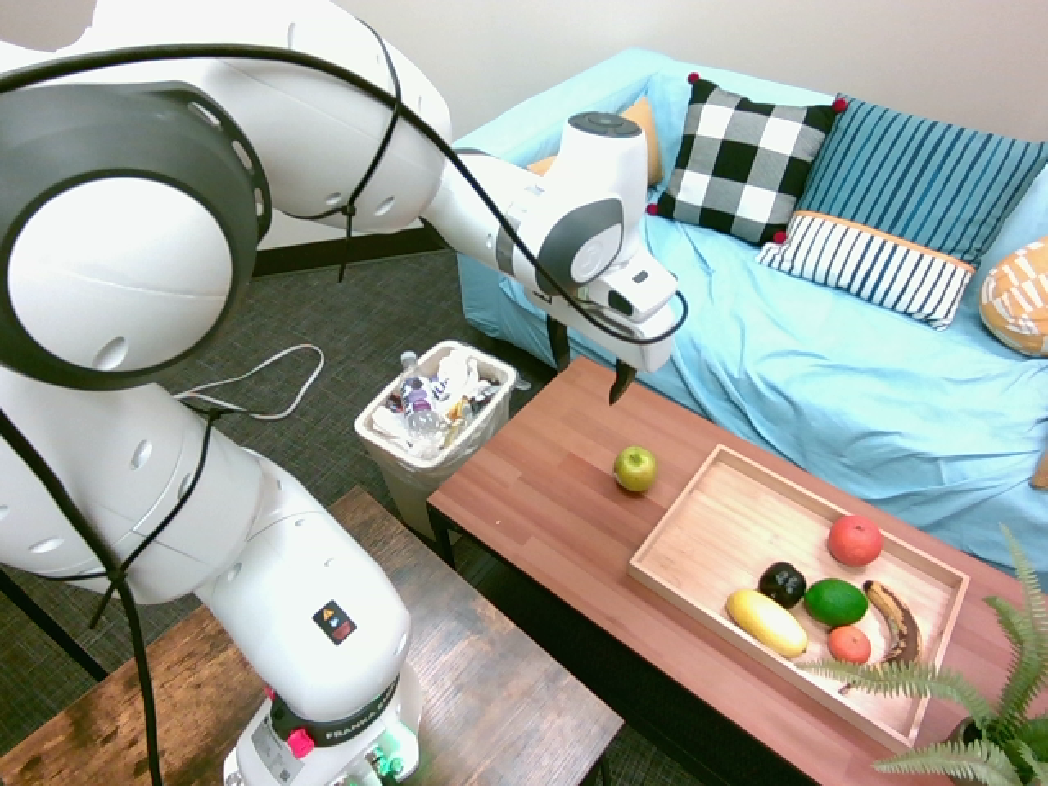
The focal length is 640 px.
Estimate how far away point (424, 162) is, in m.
0.368
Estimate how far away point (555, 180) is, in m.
0.567
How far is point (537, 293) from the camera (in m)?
0.790
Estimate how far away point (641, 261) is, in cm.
68.0
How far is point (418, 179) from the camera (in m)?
0.371
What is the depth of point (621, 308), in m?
0.669
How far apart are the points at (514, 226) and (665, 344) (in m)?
0.233
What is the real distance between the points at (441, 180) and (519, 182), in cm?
20.5
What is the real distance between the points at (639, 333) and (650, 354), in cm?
2.7
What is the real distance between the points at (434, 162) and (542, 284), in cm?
22.0
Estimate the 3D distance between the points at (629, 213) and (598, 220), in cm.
7.4
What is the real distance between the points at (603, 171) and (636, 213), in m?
0.072
